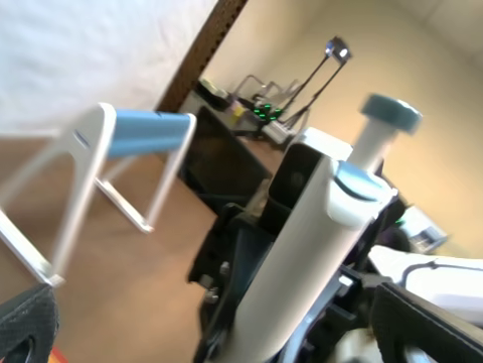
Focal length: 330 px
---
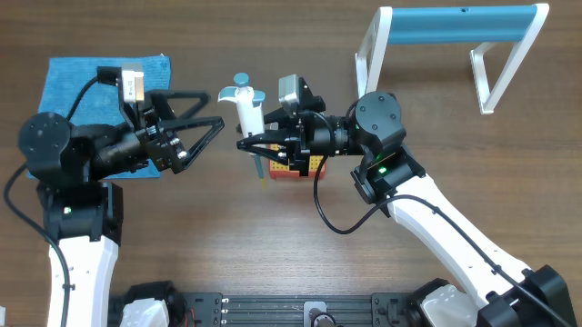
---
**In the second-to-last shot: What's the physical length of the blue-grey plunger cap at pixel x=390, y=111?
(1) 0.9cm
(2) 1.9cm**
2

